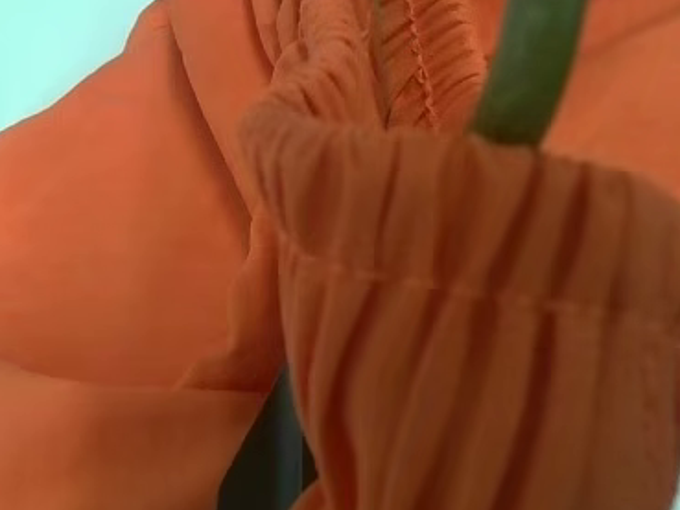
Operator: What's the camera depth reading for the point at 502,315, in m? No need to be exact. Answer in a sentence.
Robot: Its depth is about 0.06 m.
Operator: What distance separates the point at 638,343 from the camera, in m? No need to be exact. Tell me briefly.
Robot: 0.06 m or so.
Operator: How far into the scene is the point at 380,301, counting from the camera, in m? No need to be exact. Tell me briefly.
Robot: 0.06 m, roughly.
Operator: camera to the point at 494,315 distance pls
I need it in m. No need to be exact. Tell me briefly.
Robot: Approximately 0.06 m.
